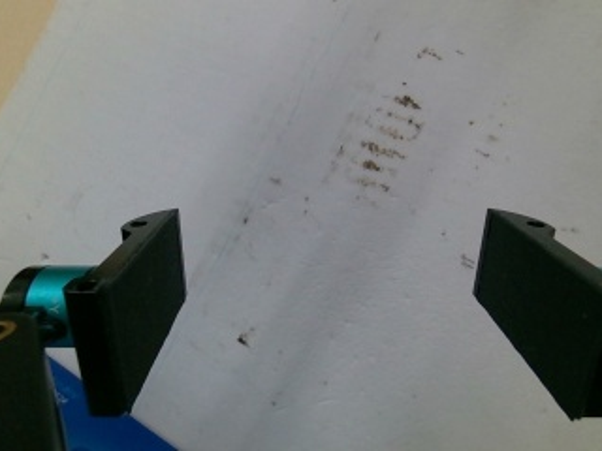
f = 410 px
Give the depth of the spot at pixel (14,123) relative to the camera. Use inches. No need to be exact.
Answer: 12
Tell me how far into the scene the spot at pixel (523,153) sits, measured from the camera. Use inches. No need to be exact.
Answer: 9
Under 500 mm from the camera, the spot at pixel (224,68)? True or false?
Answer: true
